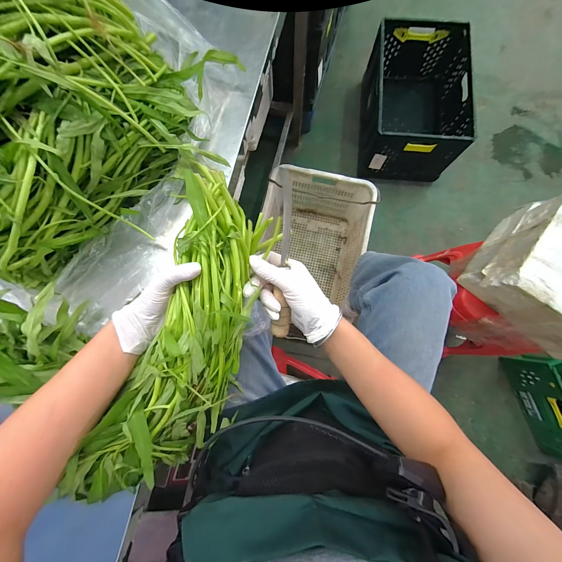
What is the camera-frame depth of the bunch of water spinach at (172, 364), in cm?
27.6
